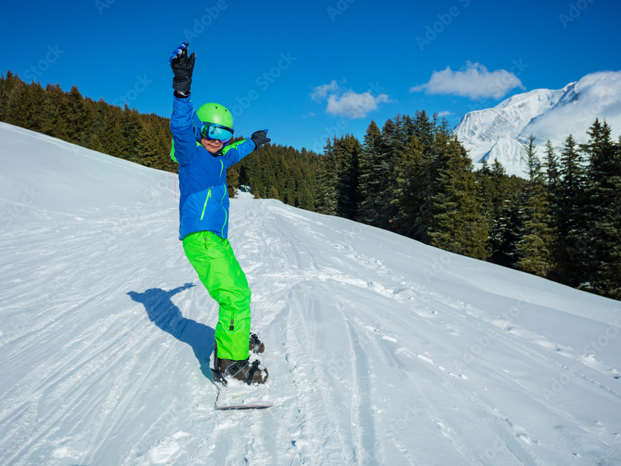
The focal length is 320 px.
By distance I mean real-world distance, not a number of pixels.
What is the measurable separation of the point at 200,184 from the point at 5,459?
87.3 inches

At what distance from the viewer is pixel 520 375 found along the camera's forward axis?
10.9 feet

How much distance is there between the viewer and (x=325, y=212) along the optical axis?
4349cm

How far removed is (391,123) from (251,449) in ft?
128

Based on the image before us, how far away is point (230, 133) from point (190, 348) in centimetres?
234

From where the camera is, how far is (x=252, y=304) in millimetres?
4709

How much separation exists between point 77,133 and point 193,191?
203ft

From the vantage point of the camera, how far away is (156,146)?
47445mm

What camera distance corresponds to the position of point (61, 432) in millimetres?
2122

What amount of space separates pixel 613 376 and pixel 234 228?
10546 millimetres

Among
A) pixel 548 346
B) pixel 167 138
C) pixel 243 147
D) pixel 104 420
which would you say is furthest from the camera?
pixel 167 138

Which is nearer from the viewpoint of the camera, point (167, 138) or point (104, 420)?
point (104, 420)

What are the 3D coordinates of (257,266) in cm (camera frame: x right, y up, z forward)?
(-115, -72, 675)

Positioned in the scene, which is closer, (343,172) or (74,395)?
(74,395)

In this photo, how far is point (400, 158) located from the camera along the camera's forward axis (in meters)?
31.6

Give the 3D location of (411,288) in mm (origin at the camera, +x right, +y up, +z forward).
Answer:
(1903, -1056, 6078)

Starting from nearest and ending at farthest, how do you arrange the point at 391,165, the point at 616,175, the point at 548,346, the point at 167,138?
1. the point at 548,346
2. the point at 616,175
3. the point at 391,165
4. the point at 167,138

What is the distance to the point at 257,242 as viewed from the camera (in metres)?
9.41

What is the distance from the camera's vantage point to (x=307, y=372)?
299 cm

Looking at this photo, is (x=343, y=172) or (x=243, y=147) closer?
(x=243, y=147)

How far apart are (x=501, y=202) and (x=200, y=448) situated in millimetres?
37689

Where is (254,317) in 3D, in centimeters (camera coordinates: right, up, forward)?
(-77, -115, 428)

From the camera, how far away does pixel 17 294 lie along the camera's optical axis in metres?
4.60
